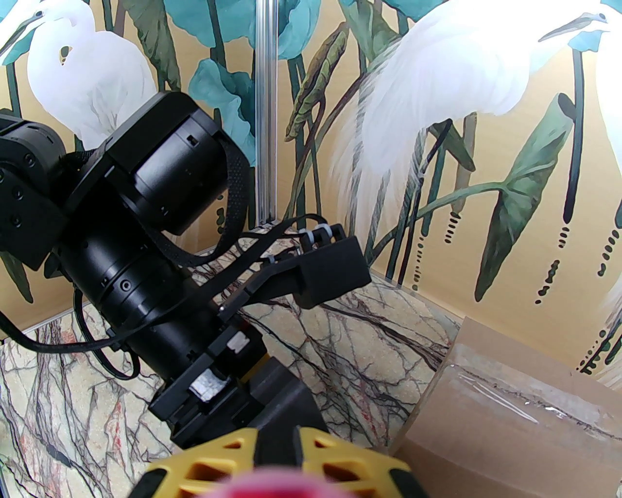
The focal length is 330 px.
Input: which is nearer, point 515,408 or point 409,179
Output: point 515,408
Input: Of point 315,222 and point 493,417, which sits deeper in the scene?
Output: point 315,222
Input: Looking at this photo, what's the depth of point 215,347?
Output: 5.9 inches
Input: Find the depth of point 285,133.
Output: 26.5 inches
Input: Based on this photo, what's the distance between point 215,347 and point 315,222?
Output: 23.1 inches
